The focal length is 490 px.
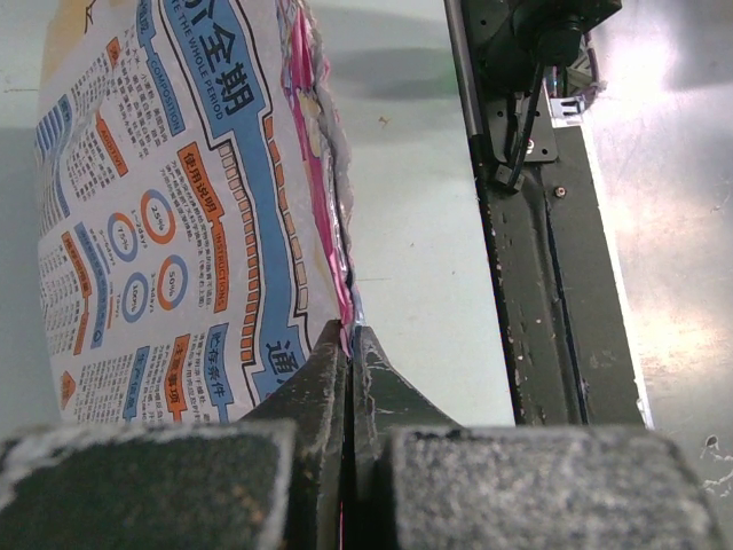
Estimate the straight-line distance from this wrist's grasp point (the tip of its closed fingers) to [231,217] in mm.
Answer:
71

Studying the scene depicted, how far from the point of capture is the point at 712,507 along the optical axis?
451 mm

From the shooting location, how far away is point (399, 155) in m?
0.459

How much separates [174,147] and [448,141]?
0.324 meters

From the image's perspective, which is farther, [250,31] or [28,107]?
[28,107]

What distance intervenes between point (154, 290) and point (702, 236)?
0.531m

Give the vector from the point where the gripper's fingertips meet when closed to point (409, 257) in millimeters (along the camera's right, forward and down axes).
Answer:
(43, 292, -34)

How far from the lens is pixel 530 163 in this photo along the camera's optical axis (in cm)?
47.9

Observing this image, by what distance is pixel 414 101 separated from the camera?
473 millimetres

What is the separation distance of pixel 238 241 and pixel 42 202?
161 mm

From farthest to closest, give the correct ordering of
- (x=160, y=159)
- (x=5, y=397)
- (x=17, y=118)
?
(x=17, y=118)
(x=5, y=397)
(x=160, y=159)

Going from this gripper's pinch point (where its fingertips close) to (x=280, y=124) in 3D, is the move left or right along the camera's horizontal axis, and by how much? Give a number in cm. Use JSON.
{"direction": "left", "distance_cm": 2.5}

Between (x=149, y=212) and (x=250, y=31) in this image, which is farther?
(x=149, y=212)

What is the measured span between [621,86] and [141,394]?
54.9 cm

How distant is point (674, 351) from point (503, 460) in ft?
1.741

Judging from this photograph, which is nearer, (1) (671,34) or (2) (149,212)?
(2) (149,212)

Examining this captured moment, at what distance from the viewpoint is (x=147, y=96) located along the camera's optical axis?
20.3 cm

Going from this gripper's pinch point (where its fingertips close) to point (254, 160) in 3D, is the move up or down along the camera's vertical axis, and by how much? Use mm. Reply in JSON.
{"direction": "up", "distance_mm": 59}

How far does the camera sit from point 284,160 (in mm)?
167

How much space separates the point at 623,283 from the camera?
47.8cm

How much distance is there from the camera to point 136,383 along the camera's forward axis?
217 mm

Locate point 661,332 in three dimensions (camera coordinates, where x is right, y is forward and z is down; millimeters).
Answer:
(284, 476, 56)

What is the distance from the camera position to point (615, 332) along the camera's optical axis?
464 millimetres

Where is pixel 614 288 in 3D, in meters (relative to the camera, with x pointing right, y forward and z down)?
(0.238, 0.473, 0.013)

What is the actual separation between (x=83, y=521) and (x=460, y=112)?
1.628 feet

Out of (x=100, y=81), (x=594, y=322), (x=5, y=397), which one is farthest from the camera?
(x=594, y=322)

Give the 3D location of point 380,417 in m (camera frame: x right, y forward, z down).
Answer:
(0.002, 0.080, 0.023)
